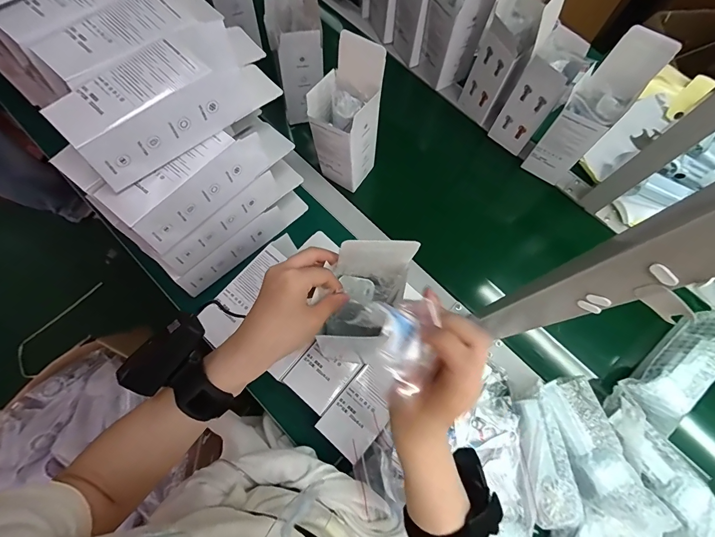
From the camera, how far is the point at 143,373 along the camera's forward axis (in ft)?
0.947

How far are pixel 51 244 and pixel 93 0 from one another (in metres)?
1.445

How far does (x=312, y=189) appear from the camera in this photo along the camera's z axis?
64.1 cm

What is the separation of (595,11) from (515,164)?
591mm

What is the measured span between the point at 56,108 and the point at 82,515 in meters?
0.376

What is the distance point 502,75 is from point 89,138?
0.594m

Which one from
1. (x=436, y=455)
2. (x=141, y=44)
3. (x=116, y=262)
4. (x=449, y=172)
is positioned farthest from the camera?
(x=116, y=262)

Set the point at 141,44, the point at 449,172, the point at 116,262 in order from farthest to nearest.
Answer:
the point at 116,262 > the point at 449,172 > the point at 141,44

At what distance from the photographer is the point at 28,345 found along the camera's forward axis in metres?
1.275

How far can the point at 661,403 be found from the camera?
0.522 m

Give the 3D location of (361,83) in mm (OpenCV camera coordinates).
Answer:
(5, -258, 504)

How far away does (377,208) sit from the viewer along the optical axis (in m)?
1.018

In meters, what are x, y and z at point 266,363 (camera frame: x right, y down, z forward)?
(-0.078, 0.082, 0.309)

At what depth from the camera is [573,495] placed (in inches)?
18.52

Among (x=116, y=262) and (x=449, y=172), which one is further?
(x=116, y=262)

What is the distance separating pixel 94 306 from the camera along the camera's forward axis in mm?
1363

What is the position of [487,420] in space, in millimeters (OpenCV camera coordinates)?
(180, 210, 499)

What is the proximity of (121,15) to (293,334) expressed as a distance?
1.364 ft

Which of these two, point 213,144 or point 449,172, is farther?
point 449,172

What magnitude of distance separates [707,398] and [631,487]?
1.371 ft

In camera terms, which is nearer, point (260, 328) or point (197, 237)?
point (260, 328)

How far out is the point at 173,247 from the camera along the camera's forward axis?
47.5 centimetres

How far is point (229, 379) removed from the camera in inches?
12.08
